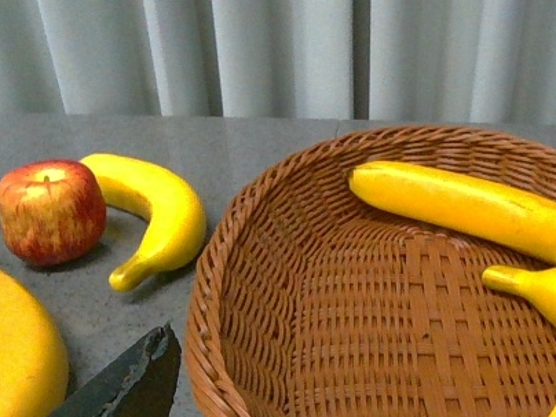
Query: Suppose two grippers wait at opposite side edges of the image. Which one, left or right, has the longer reach to the red apple?
Result: right
Query: To reach the apple basket located at (376,391) from the image centre, should the gripper move towards or away from the image's left edge?
Result: away from
Query: To get the red apple centred in the shot as soon as possible, should the camera turn left or right?
Result: left
Query: Which side edge of the image, right or left, would the apple basket located at (376,391) reach first if pushed sideways along the shortest route out?
Result: right
